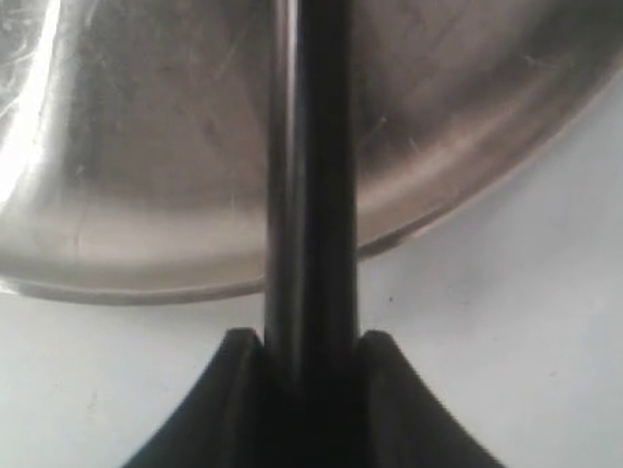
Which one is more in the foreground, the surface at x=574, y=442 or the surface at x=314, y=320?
The surface at x=314, y=320 is closer.
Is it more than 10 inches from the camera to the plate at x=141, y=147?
no
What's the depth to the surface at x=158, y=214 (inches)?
Somewhere near 6.1 inches.
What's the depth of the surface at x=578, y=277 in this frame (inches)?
About 6.0 inches.
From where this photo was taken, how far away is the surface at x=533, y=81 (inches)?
Roughly 5.7 inches.
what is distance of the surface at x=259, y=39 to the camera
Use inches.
I'd say 5.9 inches.
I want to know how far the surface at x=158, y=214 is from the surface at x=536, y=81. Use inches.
Straight line: 3.5 inches.
